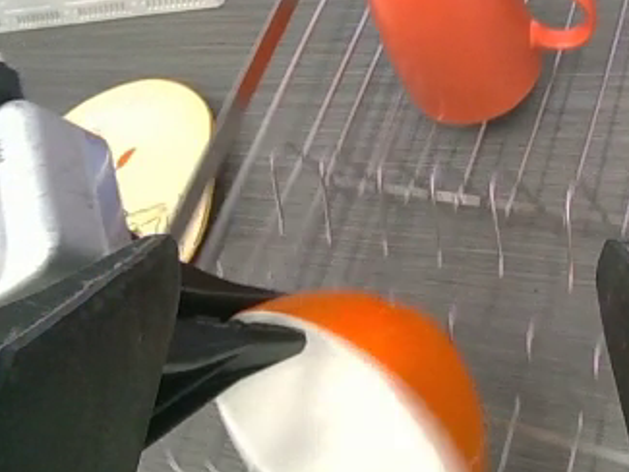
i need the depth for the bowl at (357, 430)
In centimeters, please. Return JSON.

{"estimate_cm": 28.1}

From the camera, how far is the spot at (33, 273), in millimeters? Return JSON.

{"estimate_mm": 143}

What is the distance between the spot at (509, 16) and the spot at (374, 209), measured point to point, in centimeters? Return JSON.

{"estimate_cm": 14.8}

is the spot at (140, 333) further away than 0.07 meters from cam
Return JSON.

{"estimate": true}

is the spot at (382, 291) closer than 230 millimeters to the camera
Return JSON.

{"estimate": false}

